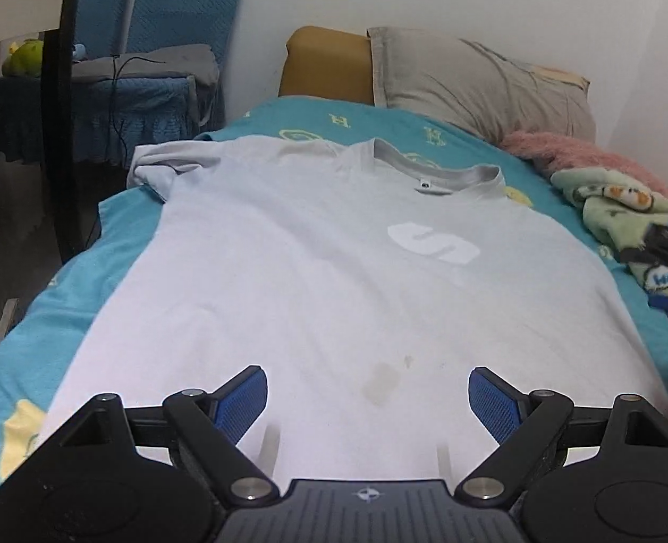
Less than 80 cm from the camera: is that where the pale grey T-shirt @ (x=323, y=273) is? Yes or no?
Yes.
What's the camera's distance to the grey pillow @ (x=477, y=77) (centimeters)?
Approx. 88.3 cm.
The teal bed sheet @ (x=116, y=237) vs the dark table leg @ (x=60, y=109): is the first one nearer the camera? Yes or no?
Yes.
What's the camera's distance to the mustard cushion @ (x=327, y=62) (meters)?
Approx. 0.956 m.
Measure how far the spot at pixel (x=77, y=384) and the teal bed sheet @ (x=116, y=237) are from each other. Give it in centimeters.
Approx. 18.6 cm.
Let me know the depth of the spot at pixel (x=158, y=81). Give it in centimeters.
Approx. 77.2 cm.
